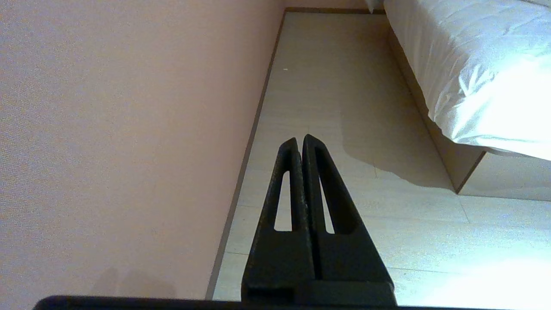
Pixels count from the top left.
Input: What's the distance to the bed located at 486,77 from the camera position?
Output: The depth is 75.8 centimetres.
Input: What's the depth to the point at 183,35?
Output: Somewhere near 56.4 centimetres.
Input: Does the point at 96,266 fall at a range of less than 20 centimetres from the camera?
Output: No.
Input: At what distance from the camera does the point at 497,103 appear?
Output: Approximately 78.4 centimetres.
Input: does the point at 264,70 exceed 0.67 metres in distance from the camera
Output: Yes.
